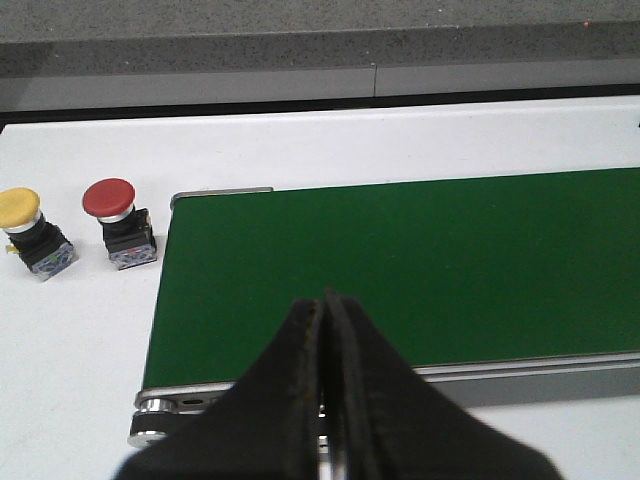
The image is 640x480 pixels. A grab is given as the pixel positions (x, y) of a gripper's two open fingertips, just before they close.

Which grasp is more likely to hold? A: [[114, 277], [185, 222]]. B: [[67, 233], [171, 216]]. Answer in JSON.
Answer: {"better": "B", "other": "misses"}

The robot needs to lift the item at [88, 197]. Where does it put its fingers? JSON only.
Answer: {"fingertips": [[83, 225], [157, 217]]}

